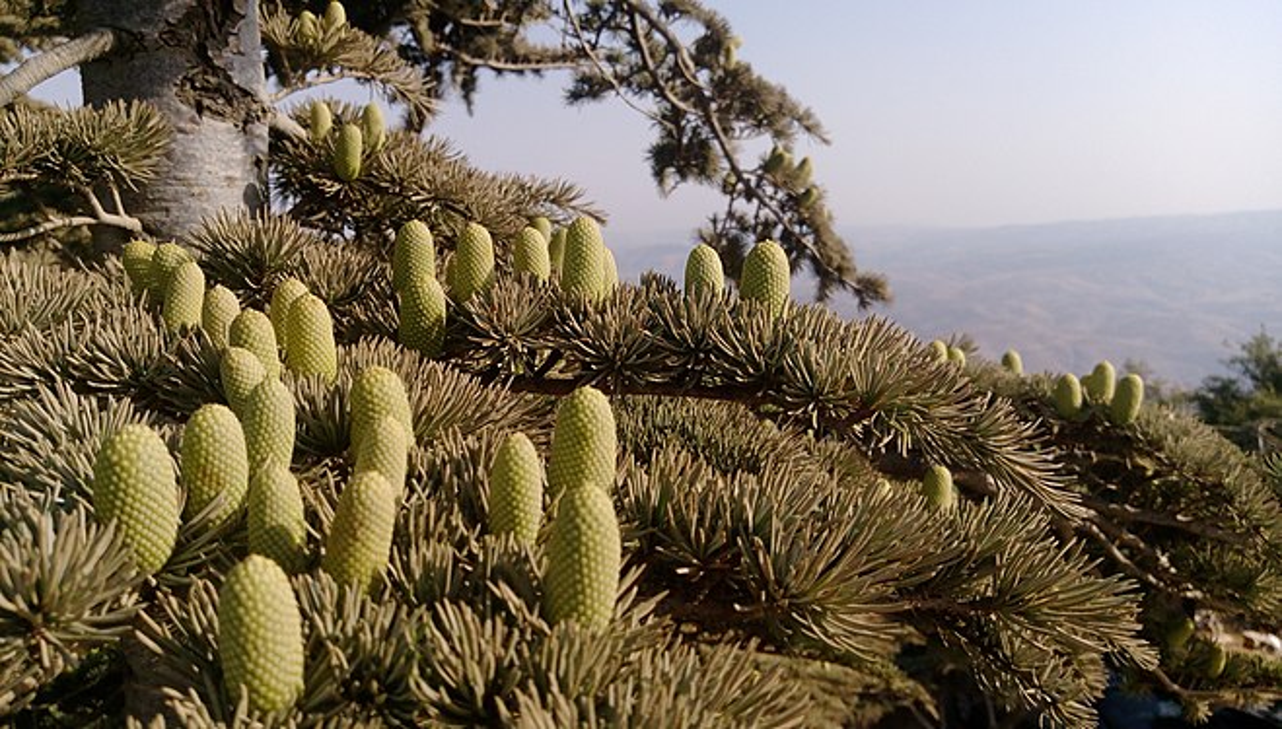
Tell me if the yellow-green cone at (261, 634) would slide into a 0.6 inches opening without touching the sides.
no

What's the distance from my viewpoint to the yellow-green cone at (261, 634)?
13 inches

Can u tell how long the yellow-green cone at (261, 634) is
2 inches

